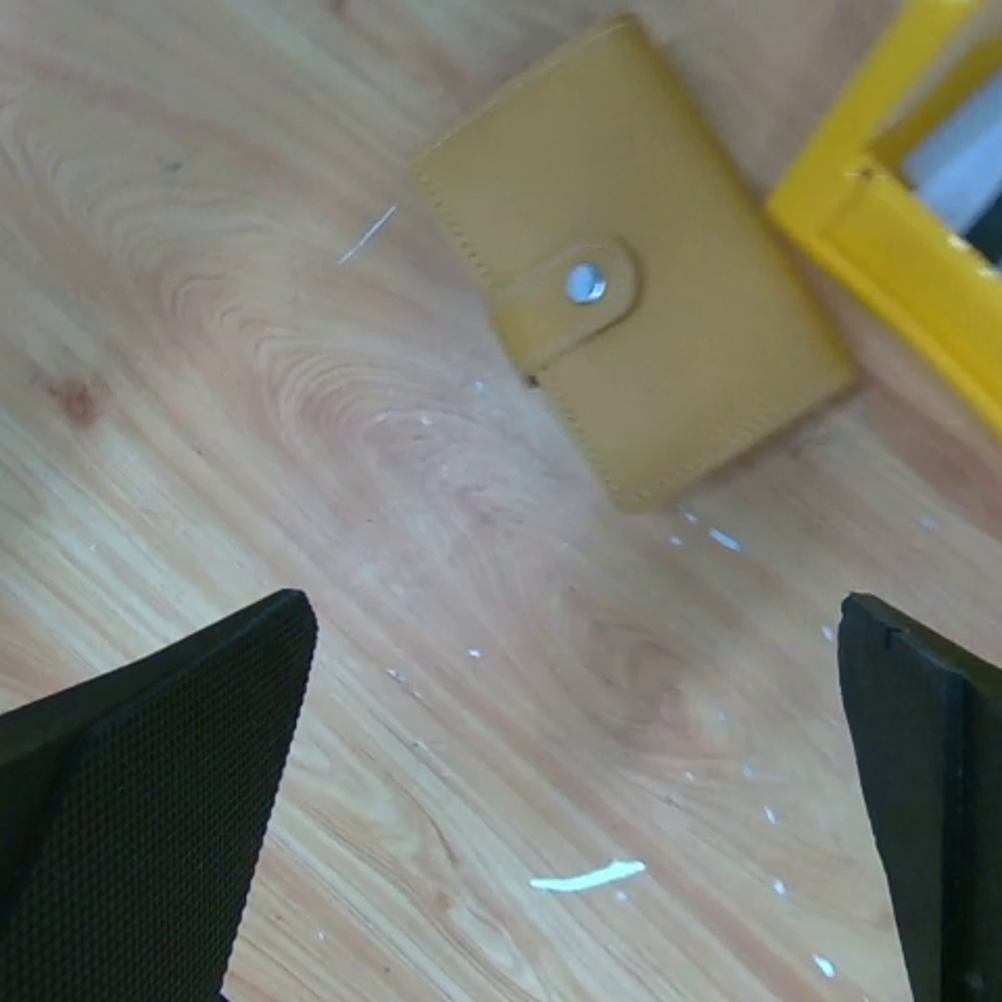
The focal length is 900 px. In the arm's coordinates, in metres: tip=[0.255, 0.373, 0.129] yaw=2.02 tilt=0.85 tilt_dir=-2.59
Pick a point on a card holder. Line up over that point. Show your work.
Card holder: at (658, 322)
Spot straight below the gripper: (633, 558)
Gap right in the image: about 0.009 m
Gap up in the image: about 0.059 m
Image right, in the arm's axes = (cos(yaw), sin(yaw)) = (cos(2.02), sin(2.02)) = (-0.434, 0.901)
Image up, in the arm's axes = (-sin(yaw), cos(yaw)) = (-0.901, -0.434)
Move = gap right * image right + gap up * image up = 0.009 * (-0.434, 0.901) + 0.059 * (-0.901, -0.434) = (-0.057, -0.017) m
Target = tip + move = (0.255, 0.373) + (-0.057, -0.017) = (0.198, 0.356) m
Length of the move = sqrt((-0.057)^2 + (-0.017)^2) = 0.059 m
Lined up to begin with (within 0.02 m)? 0.059 >= 0.02, so no
